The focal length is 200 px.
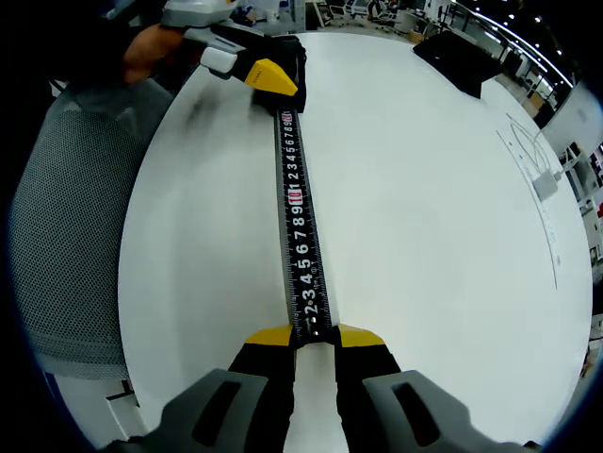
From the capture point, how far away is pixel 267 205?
15.5 centimetres

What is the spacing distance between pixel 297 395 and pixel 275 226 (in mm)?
128

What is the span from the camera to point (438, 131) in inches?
7.53

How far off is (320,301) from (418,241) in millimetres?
92

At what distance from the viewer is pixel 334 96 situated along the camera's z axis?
0.208 meters

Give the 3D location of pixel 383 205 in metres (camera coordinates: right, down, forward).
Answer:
(0.060, -0.022, 0.155)

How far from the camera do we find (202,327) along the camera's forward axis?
12.3 centimetres

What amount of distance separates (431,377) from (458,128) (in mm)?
302

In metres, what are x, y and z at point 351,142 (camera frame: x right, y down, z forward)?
(0.041, -0.088, 0.179)

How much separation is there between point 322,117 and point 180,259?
19.7 centimetres

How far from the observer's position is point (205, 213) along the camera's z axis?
0.506ft

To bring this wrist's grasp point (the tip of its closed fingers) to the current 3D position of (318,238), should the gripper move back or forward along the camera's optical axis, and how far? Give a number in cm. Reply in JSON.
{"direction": "forward", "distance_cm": 2.0}

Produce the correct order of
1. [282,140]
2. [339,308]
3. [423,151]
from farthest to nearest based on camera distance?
[423,151] > [282,140] > [339,308]

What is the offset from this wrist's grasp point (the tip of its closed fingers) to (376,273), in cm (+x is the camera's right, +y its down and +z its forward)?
(4.4, -3.2, 1.1)

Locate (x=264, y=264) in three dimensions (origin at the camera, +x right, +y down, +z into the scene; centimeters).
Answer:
(-3.3, 2.4, 14.0)

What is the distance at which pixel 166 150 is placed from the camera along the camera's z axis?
0.186 meters

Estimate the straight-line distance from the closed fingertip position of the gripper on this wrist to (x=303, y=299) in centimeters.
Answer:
2.4

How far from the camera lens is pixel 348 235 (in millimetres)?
146

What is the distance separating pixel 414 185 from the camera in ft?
0.531

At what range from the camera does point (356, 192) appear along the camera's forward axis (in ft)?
0.521

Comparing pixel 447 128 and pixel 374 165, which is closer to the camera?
pixel 374 165

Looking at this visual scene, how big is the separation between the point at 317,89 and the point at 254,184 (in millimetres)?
166

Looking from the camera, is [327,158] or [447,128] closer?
[327,158]

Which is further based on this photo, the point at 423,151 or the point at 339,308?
the point at 423,151

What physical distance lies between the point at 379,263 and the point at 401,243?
2.5 cm

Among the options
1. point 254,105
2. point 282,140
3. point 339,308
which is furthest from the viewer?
point 254,105

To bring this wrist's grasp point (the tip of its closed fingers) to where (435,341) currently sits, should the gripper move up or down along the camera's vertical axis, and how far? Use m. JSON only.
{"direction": "down", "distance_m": 0.023}
